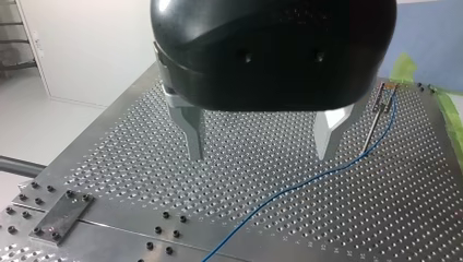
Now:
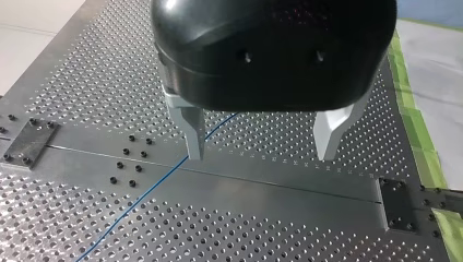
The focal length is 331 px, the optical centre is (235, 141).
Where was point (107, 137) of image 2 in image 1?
[141, 212]
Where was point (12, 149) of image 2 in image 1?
[44, 222]
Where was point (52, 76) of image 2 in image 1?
[96, 148]
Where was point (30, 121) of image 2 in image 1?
[66, 193]
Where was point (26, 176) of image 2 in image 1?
[52, 253]
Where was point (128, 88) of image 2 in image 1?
[168, 162]
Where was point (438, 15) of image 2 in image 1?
out of view
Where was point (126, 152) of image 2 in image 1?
[158, 230]
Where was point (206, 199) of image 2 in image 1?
out of view
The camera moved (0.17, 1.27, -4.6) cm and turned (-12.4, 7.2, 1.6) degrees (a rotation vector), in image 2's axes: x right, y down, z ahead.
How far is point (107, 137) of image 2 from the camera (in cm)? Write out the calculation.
In image 1: (141, 212)
Lens distortion: small
Corrected for the turn = (141, 212) rotated by (12.4, -7.2, -1.6) degrees = (98, 144)
Disparity in x = 98 - 107 = -9 px, too small to triangulate
Depth ≈ 58.6 cm
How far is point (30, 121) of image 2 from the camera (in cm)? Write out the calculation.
In image 1: (66, 193)
Lens distortion: small
Corrected for the turn = (66, 193) rotated by (12.4, -7.2, -1.6) degrees = (13, 128)
Disparity in x = 13 - 30 = -17 px
Pixels from centre = 13 - 235 = -222 px
Depth = (focal length × move right - pixels from centre × move ahead) / disparity = (331 × 0.17 - (-222) × (-4.6)) / (-17) = (56.27 - 1021.2) / (-17) = -964.93 / (-17) = 56.8 cm
